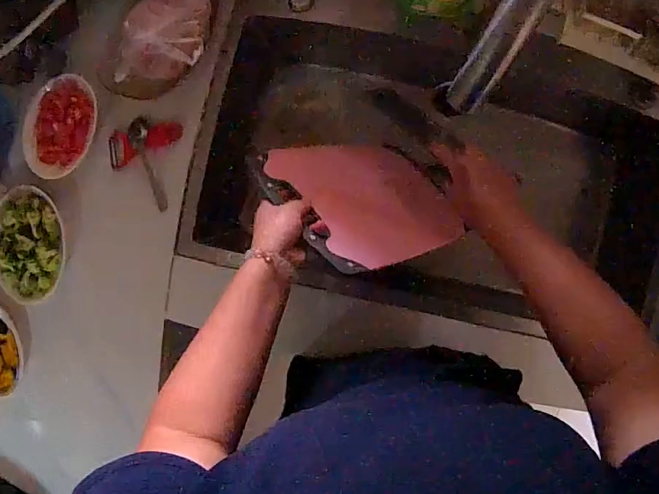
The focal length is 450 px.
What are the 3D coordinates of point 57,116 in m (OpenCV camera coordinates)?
(-0.443, -0.216, 0.613)

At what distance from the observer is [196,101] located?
0.621 meters

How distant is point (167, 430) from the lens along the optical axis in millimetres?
349

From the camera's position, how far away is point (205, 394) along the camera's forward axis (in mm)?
370

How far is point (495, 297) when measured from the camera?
61.0 cm

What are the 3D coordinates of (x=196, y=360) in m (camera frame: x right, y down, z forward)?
(-0.123, 0.102, 0.391)

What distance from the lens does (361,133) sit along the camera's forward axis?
76.0 cm

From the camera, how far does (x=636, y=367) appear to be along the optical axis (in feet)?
0.899

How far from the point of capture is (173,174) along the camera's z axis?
2.075ft

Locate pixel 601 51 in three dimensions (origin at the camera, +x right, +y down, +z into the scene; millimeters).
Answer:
(332, -251, 448)

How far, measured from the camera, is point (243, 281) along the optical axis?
428 millimetres

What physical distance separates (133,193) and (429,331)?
479mm

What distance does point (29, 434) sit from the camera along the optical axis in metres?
0.679
